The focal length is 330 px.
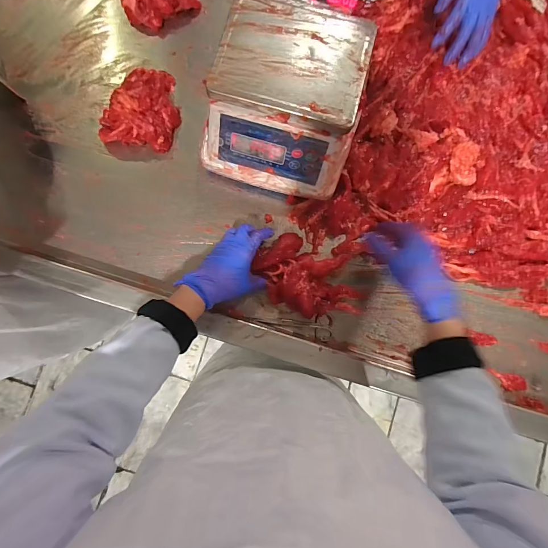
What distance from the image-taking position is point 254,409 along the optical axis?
1.091 feet

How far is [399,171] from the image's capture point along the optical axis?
1.810ft

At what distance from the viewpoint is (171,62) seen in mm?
612

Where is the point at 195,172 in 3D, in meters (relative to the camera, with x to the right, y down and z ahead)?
(-0.141, -0.182, 0.589)

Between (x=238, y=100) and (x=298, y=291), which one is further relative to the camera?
(x=298, y=291)

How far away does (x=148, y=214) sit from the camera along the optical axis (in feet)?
1.910

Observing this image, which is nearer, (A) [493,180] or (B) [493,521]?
(B) [493,521]

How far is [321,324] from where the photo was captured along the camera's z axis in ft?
1.837

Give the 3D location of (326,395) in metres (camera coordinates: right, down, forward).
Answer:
(0.066, 0.153, 0.426)

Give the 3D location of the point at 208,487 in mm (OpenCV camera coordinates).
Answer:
(-39, 126, 199)

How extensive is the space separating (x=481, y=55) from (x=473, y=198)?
24.6 centimetres

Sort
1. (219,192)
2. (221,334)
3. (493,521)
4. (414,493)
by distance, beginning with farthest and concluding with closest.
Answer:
(219,192), (221,334), (493,521), (414,493)

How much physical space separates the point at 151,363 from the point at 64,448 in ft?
0.350

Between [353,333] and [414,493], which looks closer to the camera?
[414,493]

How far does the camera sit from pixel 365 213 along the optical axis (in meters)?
0.588

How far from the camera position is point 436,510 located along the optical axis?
0.230 m

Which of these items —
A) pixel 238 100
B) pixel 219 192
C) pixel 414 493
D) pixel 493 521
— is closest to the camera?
pixel 414 493

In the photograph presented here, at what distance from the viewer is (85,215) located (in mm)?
583

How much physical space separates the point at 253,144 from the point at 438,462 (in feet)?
1.558

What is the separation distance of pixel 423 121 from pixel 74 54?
64.6 cm

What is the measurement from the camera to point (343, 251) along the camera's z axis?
0.579 meters

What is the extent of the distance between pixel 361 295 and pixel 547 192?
1.108 ft

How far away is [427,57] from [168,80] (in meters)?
0.456
